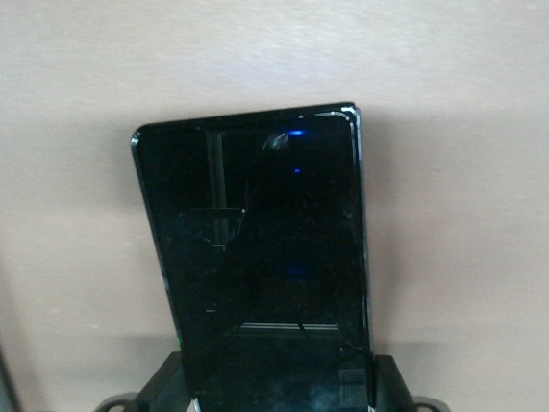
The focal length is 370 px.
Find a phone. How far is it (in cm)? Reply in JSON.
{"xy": [253, 196], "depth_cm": 10.9}
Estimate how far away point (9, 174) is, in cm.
12.9
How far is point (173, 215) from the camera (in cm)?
11.3
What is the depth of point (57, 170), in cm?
12.8
